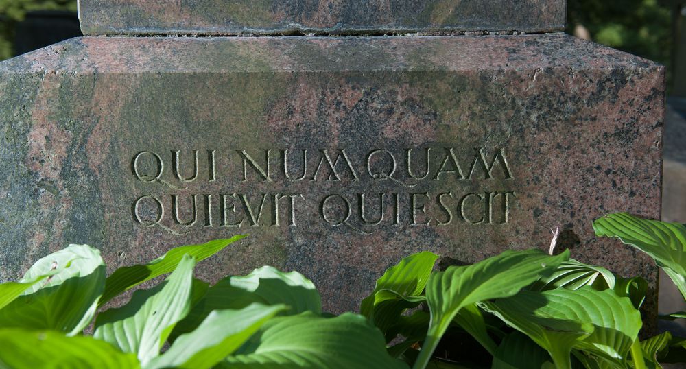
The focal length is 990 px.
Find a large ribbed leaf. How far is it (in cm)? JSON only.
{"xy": [480, 288], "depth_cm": 95.0}
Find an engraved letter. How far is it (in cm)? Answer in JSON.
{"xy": [334, 165], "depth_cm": 116.3}
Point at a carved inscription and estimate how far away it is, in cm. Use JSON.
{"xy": [323, 188], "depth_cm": 116.9}
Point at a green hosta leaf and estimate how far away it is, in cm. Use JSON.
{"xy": [315, 344], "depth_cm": 86.8}
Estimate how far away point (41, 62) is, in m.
1.15
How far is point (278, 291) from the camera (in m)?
0.97
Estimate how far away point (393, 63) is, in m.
1.15
